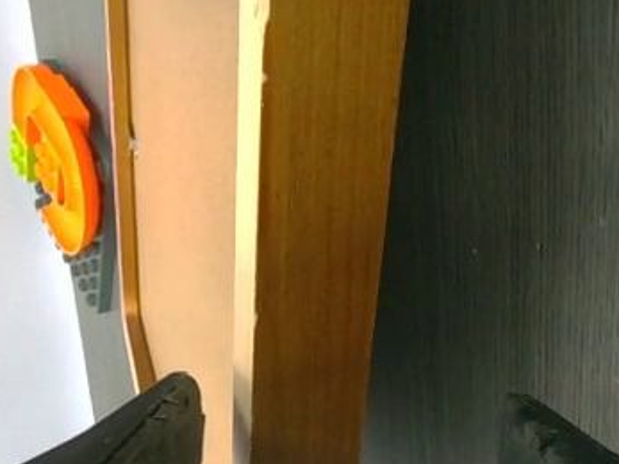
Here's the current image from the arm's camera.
(1) For this image, is the camera closer to the surface at (22, 172) or not, when compared with the surface at (316, 59)?
Solution: No
(2) Find the distance between the surface at (575, 215) and the camera. Use a full sentence.
Solution: Seen from the camera, the surface at (575, 215) lies at a depth of 20.5 centimeters.
(3) Which of the surface at (11, 204) and the surface at (512, 232) is at the greater distance from the camera? Use a full sentence.
Solution: Depth comparison of the surface at (11, 204) and the surface at (512, 232): the farther is the surface at (11, 204).
(4) Between the surface at (446, 284) and the surface at (512, 232), how far is it? Use a full sentence.
Solution: The straight-line distance between the surface at (512, 232) and the surface at (446, 284) is 3.6 centimeters.
(5) Need depth of the surface at (272, 172) from the camera. Use a full sentence.
Solution: The distance from the camera to the surface at (272, 172) is 11.2 centimeters.
(6) What's the z-distance of the surface at (446, 284) from the camera? Use a full sentence.
Solution: The surface at (446, 284) sits 25.3 centimeters from the camera.
